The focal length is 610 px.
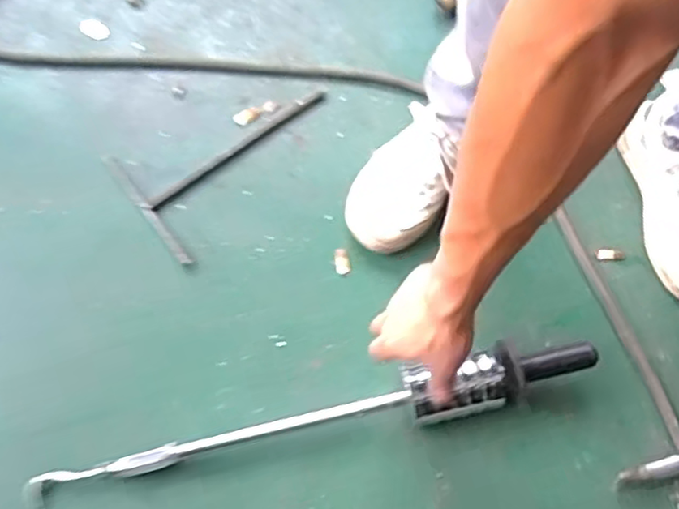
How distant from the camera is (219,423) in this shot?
681 mm

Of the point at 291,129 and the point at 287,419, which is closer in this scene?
the point at 287,419

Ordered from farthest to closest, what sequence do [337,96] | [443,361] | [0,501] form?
[337,96] > [0,501] > [443,361]

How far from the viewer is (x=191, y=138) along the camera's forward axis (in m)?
0.799

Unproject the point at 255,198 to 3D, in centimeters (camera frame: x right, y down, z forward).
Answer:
(-10.8, -7.2, 78.0)

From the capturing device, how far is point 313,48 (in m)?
0.854

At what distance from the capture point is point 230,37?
85.8cm

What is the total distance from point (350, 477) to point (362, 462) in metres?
0.021

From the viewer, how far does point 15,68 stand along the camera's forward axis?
835 millimetres

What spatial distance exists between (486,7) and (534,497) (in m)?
0.504

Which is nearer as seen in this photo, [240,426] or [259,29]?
[240,426]

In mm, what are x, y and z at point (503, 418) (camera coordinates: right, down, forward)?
(183, 184, 694)

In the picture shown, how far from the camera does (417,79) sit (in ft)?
2.766

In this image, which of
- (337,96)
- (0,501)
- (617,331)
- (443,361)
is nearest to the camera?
(443,361)

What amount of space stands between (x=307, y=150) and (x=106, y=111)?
0.278m

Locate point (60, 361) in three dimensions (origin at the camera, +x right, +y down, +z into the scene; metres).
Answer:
(-0.326, 0.124, 0.705)

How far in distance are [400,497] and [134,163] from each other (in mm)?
522

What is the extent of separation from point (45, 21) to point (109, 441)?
1.975ft

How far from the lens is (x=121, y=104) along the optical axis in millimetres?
821

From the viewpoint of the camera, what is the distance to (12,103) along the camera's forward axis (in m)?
0.829

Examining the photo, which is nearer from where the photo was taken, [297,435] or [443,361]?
[443,361]

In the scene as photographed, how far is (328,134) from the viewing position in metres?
0.811

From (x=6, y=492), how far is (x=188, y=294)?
0.289 meters
